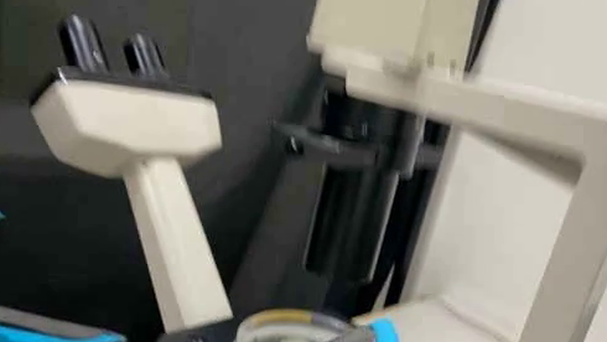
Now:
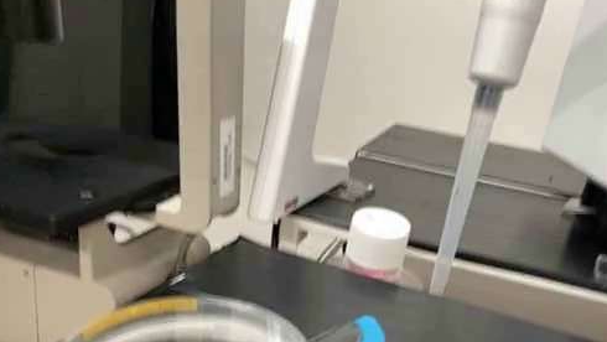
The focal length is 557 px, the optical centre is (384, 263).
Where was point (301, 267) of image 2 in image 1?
out of view
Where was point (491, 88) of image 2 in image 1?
out of view
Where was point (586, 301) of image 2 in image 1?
out of view
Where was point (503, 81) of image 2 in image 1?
out of view
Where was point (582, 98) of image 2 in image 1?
out of view
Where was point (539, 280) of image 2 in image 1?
out of view
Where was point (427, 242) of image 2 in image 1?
out of view
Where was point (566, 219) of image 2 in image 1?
out of view
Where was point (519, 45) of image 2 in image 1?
out of view
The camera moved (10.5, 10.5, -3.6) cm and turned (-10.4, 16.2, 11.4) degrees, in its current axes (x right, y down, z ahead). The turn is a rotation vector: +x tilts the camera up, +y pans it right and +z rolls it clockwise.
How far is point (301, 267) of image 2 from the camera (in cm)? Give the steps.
Match in image 1: out of view, so can't triangulate
Depth ≈ 34.6 cm
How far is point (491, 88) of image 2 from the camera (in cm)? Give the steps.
Match in image 1: out of view, so can't triangulate
Depth ≈ 35.3 cm
